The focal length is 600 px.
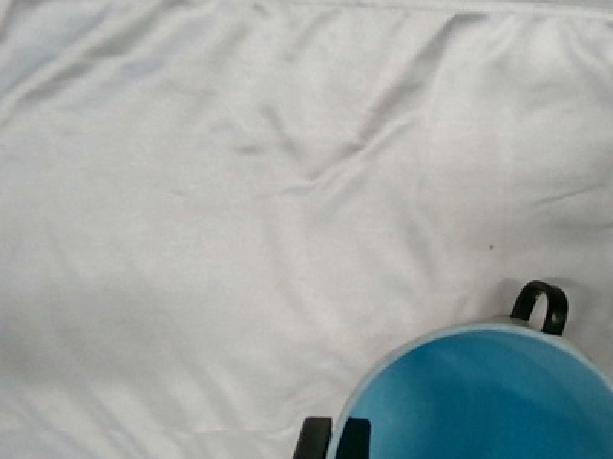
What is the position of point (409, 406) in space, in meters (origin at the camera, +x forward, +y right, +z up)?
(0.203, 0.036, -0.062)

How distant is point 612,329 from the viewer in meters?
0.485

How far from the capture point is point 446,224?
473 millimetres

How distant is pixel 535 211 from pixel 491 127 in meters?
0.079

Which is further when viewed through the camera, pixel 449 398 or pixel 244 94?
pixel 244 94

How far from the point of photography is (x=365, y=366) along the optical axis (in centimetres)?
48.1

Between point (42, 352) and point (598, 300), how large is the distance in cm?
45.1

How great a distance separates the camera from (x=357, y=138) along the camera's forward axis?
465 millimetres

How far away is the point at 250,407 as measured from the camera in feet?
1.576

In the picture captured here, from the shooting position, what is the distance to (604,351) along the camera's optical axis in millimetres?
486

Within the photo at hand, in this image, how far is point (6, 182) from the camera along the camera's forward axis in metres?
0.461

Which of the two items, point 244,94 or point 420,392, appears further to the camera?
point 244,94

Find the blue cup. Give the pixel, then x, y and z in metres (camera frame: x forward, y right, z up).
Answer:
(506, 447), at (0.191, 0.067, -0.073)

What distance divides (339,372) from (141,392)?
6.12 inches

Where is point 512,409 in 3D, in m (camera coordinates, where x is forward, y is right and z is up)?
(0.188, 0.068, -0.059)

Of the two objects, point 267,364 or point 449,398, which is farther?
point 267,364

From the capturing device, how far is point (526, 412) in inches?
7.19

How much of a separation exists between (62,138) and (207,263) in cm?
14.0
